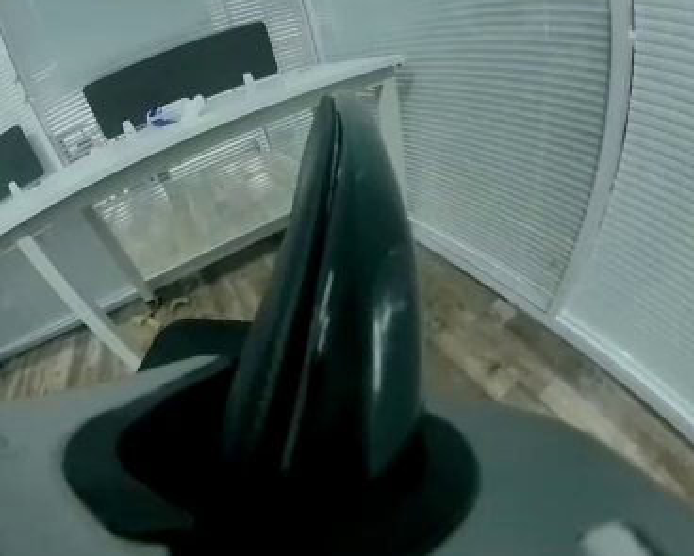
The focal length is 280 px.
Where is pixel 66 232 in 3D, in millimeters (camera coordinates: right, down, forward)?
(-1233, -148, 871)

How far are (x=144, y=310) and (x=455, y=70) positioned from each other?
160.2 cm

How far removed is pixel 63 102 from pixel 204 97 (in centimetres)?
59.5

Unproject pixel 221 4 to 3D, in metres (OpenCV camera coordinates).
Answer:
(-0.453, -1.102, 0.740)

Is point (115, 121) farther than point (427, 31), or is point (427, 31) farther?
point (115, 121)

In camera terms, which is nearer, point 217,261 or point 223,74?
point 223,74

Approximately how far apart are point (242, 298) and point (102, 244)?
69.8 centimetres

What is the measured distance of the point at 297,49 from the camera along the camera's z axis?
1.027 meters

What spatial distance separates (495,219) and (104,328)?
50.50 inches

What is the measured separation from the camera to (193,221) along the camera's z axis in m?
1.239

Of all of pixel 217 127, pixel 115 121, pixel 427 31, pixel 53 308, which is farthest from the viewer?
pixel 53 308

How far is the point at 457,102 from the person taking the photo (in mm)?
753

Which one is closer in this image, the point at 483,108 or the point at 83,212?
the point at 483,108

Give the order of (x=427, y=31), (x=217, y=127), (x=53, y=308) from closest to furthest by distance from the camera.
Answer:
(x=217, y=127), (x=427, y=31), (x=53, y=308)

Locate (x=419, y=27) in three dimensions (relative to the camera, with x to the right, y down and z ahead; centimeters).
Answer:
(26.2, -72.2, 66.0)

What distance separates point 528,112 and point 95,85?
1.423 meters

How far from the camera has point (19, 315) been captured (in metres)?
0.895

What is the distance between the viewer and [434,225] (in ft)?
3.839

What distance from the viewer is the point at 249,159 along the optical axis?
1.235 m

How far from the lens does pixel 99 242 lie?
0.986 metres

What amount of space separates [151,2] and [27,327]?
5.742 ft

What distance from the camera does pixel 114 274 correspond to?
111.4 centimetres

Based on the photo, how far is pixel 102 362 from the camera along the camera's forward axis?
38.19 inches
